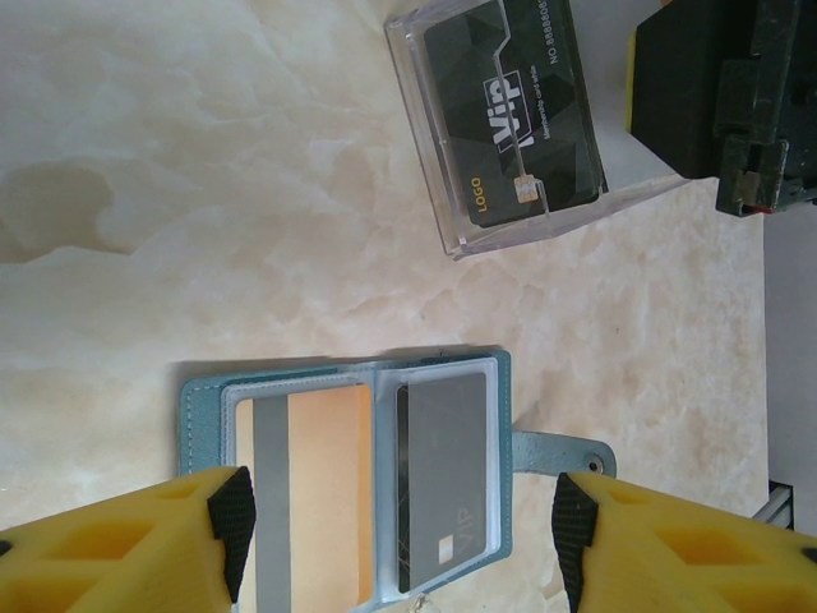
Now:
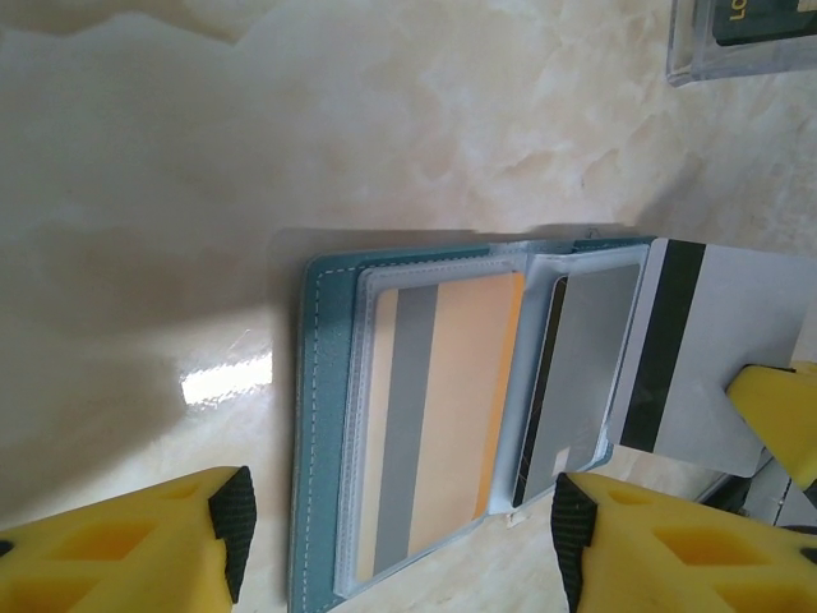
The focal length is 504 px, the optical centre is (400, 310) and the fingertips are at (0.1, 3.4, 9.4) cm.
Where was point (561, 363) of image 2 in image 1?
[419, 458]
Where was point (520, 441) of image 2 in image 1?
[396, 531]
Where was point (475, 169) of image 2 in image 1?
[320, 313]
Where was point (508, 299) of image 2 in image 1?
[357, 406]
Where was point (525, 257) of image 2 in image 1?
[372, 373]
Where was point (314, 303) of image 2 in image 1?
[187, 412]
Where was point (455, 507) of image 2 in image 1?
[336, 592]
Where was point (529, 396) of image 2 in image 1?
[396, 490]
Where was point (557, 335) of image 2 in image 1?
[409, 434]
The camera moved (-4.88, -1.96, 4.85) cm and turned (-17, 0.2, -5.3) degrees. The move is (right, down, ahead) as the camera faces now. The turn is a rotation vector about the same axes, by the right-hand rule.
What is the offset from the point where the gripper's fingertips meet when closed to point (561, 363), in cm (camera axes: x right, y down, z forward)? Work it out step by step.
Match in image 1: (419, 458)
Lens distortion: small
Corrected for the turn = (419, 458) rotated by (17, -0.2, 5.3) degrees = (410, 306)
Parallax in x = 410 - 561 = -151 px
Pixels from centre = 410 - 400 = 10 px
Depth = (focal length × move right - pixels from centre × move ahead) / parallax = (504 × (-4.88) - 10 × 4.85) / (-151) = (-2459.52 - 48.5) / (-151) = -2508.02 / (-151) = 16.6 cm
Right of the camera = (x - centre x) × depth / focal length = (561 - 400) × 16.6 / 504 = 5.3 cm
Down from the camera = (y - centre y) × depth / focal length = (363 - 310) × 16.6 / 504 = 1.7 cm
Offset = (right, down, depth) - fingertips = (5.3, 1.7, 16.6) - (0.1, 3.4, 9.4) = (5.2, -1.7, 7.2) cm
Between the fingers? no
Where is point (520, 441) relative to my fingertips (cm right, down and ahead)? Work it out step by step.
Match in image 1: (396, 531)
Lens distortion: small
Corrected for the turn = (396, 531) rotated by (17, -0.2, 5.3) degrees = (382, 368)
Parallax in x = 382 - 520 = -138 px
Pixels from centre = 382 - 400 = -18 px
Depth = (focal length × move right - pixels from centre × move ahead) / parallax = (504 × (-4.88) - (-18) × 4.85) / (-138) = (-2459.52 - (-87.3)) / (-138) = -2372.22 / (-138) = 17.2 cm
Right of the camera = (x - centre x) × depth / focal length = (520 - 400) × 17.2 / 504 = 4.1 cm
Down from the camera = (y - centre y) × depth / focal length = (441 - 310) × 17.2 / 504 = 4.5 cm
Offset = (right, down, depth) - fingertips = (4.1, 4.5, 17.2) - (0.1, 3.4, 9.4) = (4.0, 1.1, 7.8) cm
Between the fingers? no
